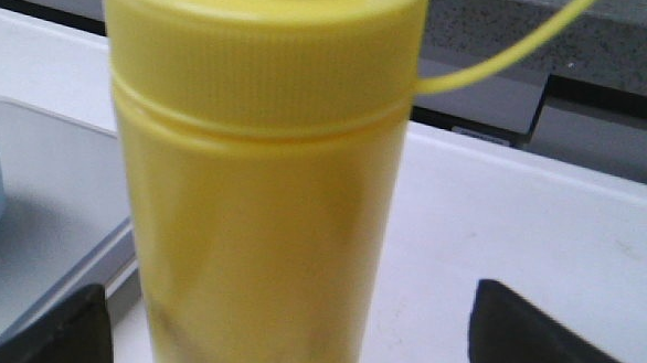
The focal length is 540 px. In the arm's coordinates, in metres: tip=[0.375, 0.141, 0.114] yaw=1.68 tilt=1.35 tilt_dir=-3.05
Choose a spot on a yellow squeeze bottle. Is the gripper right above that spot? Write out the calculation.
Yellow squeeze bottle: at (261, 210)
Spot straight below the gripper: (304, 324)
Offset right in the image ~ -0.009 m
Offset up in the image ~ 0.000 m
Image right, in the arm's axes = (cos(yaw), sin(yaw)) = (cos(1.68), sin(1.68)) = (-0.109, 0.994)
Image up, in the arm's axes = (-sin(yaw), cos(yaw)) = (-0.994, -0.109)
Move = offset right * image right + offset up * image up = -0.009 * (-0.109, 0.994) + 0.000 * (-0.994, -0.109) = (0.001, -0.009) m
New position = tip + move = (0.375, 0.141) + (0.001, -0.009) = (0.376, 0.132) m
Distance to move = sqrt(0.001**2 + (-0.009)**2) = 0.009 m
Lined up (within 0.02 m)? 0.009 < 0.02, so yes
